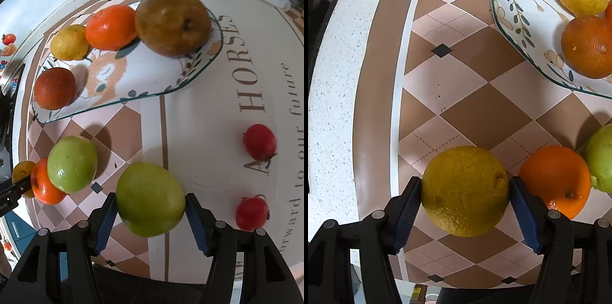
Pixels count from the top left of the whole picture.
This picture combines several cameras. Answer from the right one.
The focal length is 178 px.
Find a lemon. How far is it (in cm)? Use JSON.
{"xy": [465, 190], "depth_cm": 9.0}
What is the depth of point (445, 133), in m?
0.149
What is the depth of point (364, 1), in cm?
15.1
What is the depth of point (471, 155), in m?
0.103
